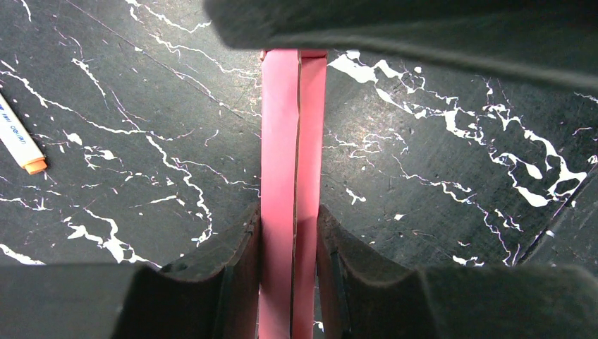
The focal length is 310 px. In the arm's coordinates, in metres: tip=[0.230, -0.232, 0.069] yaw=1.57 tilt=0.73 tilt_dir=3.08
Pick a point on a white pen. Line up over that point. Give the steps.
White pen: pixel (17, 140)
Spot straight below the gripper: (288, 208)
Error right in the picture ≈ -0.161 m
Error up in the picture ≈ 0.030 m
Picture right, in the arm's axes = (cos(yaw), sin(yaw)) = (cos(1.57), sin(1.57)) = (0.001, 1.000)
Picture up, in the arm's axes = (-sin(yaw), cos(yaw)) = (-1.000, 0.001)
Move = error right * picture right + error up * picture up = -0.161 * (0.001, 1.000) + 0.030 * (-1.000, 0.001) = (-0.030, -0.161) m
Target = tip + move = (0.230, -0.232) + (-0.030, -0.161) = (0.200, -0.393) m
Length of the move = sqrt((-0.030)^2 + (-0.161)^2) = 0.164 m
Lined up to begin with (within 0.02 m)? 0.164 >= 0.02, so no
